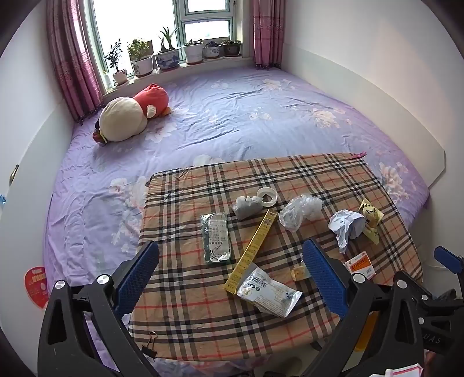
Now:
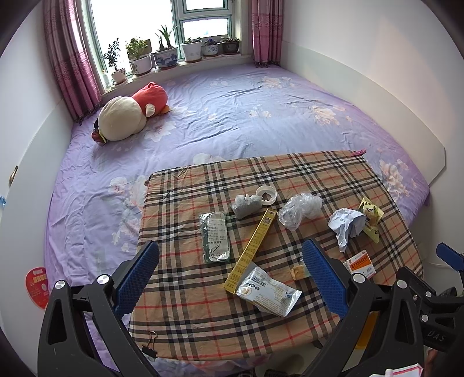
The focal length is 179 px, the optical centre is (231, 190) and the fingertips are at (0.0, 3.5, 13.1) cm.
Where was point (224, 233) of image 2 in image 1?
[225, 234]
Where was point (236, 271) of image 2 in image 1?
[236, 271]
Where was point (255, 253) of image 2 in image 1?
[255, 254]
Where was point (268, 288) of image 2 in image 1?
[268, 289]
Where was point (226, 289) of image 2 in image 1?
[227, 290]
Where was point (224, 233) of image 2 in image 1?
[225, 233]
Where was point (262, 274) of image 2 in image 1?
[263, 275]
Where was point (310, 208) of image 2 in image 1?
[310, 210]
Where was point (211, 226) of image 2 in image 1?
[212, 227]
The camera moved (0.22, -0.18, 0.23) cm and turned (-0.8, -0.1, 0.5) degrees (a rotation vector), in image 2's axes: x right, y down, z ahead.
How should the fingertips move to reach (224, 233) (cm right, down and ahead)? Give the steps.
Same point in image 1: (225, 234)
Lens distortion: small
Without the rotation = (225, 234) rotated by (0.8, 0.1, -0.5) degrees = (226, 231)
Disparity in x = 226 - 224 = 2 px, too small to triangulate
Depth ≈ 28.6 cm
Right of the camera ≈ -1.0 cm
Down from the camera ≈ 7.0 cm
From the fingertips = (right, down, depth) - fingertips = (-1.0, 7.0, 28.6) - (0.0, 3.5, 13.1) = (-1.0, 3.5, 15.5) cm
Would the fingertips close on that exact spot? no
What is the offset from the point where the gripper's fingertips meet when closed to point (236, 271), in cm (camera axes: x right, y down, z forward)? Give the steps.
Same point in image 1: (236, 271)
Lens distortion: small
Without the rotation = (236, 271) rotated by (0.8, 0.1, -0.5) degrees = (237, 268)
Disparity in y = 268 - 271 = -3 px, too small to triangulate
Depth ≈ 23.7 cm
Right of the camera ≈ 0.7 cm
Down from the camera ≈ 11.5 cm
From the fingertips = (right, down, depth) - fingertips = (0.7, 11.5, 23.7) - (0.0, 3.5, 13.1) = (0.7, 8.0, 10.6) cm
Would the fingertips close on that exact spot? no
